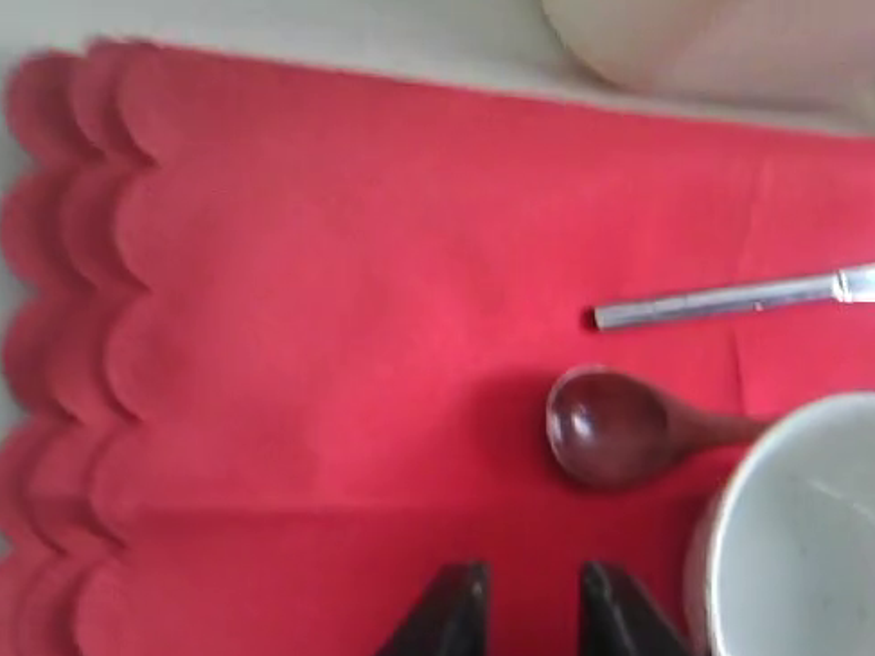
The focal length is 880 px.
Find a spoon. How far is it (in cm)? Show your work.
Position in the image: (608, 428)
Opposite edges: (638, 485), (666, 392)
Size in pixels = sqrt((666 - 638)^2 + (485 - 392)^2) = 97 px
Physical size ≈ 3.5 cm
Depth = focal length * physical size / size in pixels = 880 * 3.5 / 97 = 31.8 cm
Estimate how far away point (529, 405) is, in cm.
29.8
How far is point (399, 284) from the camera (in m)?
0.281
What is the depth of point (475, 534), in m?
0.281
